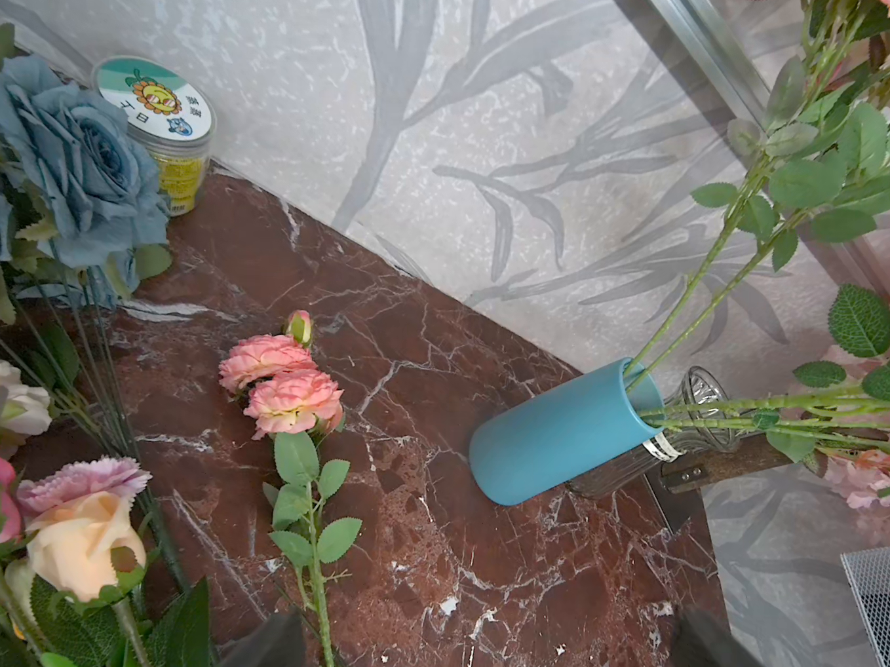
To centre the pink flower seen at (291, 400) in a zoomed-in view, which direction should the image itself be dragged, left or right? Format: JSON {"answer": "right"}
To drag a cursor across this photo from the jar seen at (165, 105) to the blue vase, which way would you move the mouse, right or left? Format: JSON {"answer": "right"}
Which direction, right or left as seen by the camera, moves the pink flower seen at (291, 400) horizontally farther from the blue vase? Format: JSON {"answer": "left"}
Once the photo is flipped left to right, which side of the frame holds the jar, right or left? Format: JSON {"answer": "right"}
Working up from the photo's lower edge, would the jar be met later than the blue vase? Format: JSON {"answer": "yes"}
